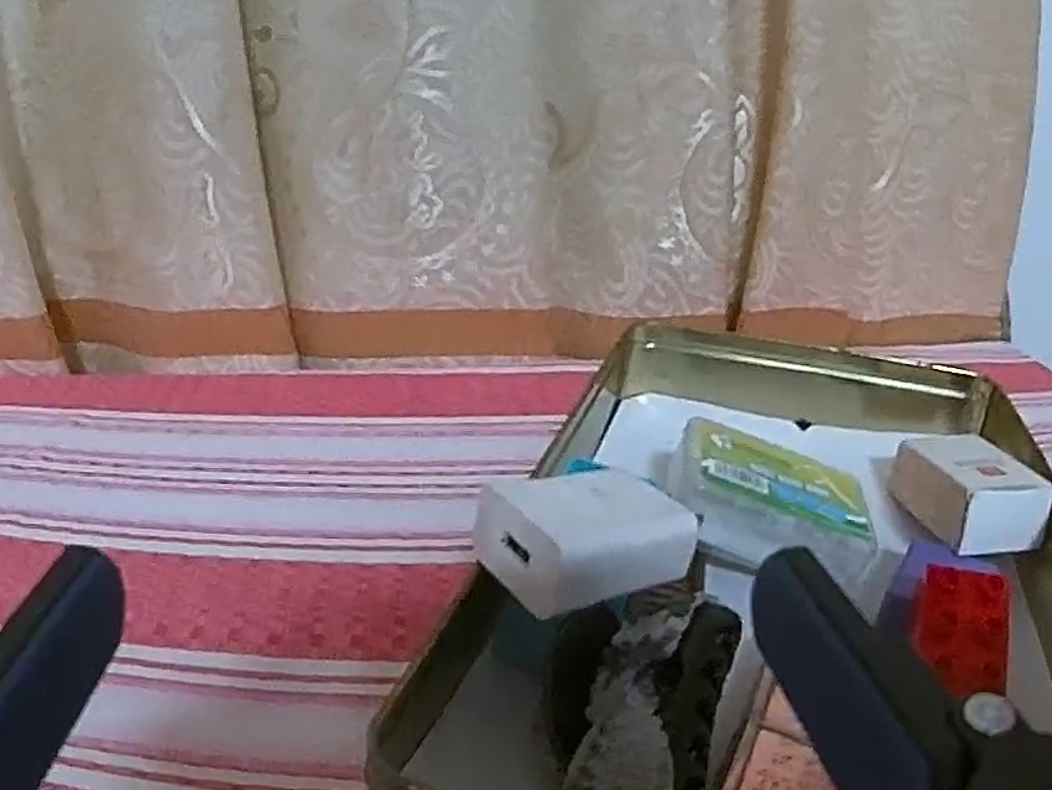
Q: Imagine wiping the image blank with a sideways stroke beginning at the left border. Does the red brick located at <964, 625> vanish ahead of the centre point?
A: No
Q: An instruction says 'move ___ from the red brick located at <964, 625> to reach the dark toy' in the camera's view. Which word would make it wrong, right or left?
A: Right
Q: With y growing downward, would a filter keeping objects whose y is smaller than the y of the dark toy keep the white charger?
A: Yes
